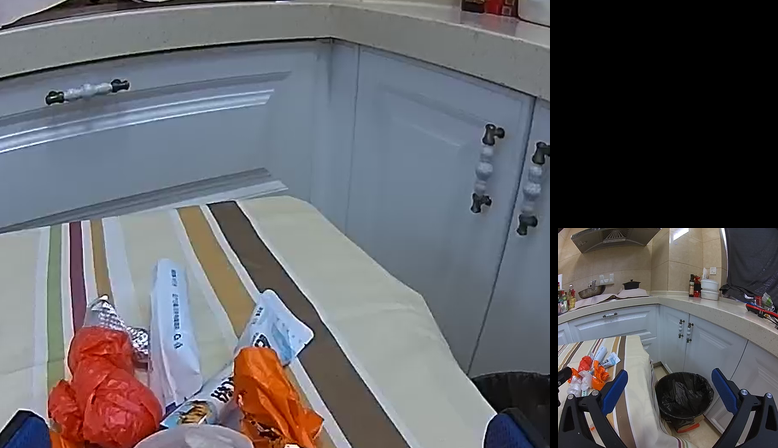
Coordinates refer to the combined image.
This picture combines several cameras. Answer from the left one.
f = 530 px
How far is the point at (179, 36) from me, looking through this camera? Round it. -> Roughly 0.71m.
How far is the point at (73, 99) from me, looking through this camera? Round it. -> Roughly 0.66m.
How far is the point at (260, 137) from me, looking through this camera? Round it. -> Roughly 0.87m.
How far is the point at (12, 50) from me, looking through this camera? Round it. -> Roughly 0.60m.
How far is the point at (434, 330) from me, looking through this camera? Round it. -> Roughly 0.36m.
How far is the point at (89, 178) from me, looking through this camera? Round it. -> Roughly 0.74m.
